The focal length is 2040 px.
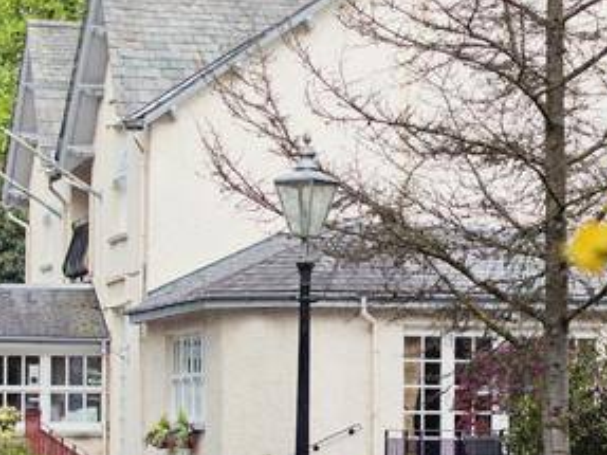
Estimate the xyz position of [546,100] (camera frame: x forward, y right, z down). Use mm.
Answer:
(20224, 2423, -1265)

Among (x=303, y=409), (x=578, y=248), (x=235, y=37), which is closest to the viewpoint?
(x=578, y=248)

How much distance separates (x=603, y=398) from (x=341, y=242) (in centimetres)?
384

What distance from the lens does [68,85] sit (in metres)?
45.0

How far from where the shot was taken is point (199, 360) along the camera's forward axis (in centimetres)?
3423

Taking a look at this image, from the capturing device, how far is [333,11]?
3471 centimetres

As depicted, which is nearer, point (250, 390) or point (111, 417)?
point (250, 390)

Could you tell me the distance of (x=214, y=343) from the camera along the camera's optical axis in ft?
107

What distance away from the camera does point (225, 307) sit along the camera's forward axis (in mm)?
31909

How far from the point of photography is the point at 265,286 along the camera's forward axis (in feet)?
104

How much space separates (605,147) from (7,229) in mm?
33955

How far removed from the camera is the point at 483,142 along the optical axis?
19.5 m

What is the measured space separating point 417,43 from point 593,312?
5.93 m

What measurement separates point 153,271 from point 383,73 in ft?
17.7

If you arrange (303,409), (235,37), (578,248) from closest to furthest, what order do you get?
(578,248), (303,409), (235,37)

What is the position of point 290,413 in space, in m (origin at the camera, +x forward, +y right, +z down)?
(31.77, -0.19, 2.88)

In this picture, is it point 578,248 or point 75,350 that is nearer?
point 578,248

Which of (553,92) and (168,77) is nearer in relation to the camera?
(553,92)

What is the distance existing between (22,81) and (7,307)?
29.1ft

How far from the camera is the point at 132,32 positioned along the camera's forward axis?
37.8 m

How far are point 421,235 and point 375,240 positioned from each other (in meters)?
0.45

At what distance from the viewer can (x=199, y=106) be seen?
35.7 metres

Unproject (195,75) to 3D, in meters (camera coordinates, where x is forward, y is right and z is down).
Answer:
(34.57, -1.82, -2.57)
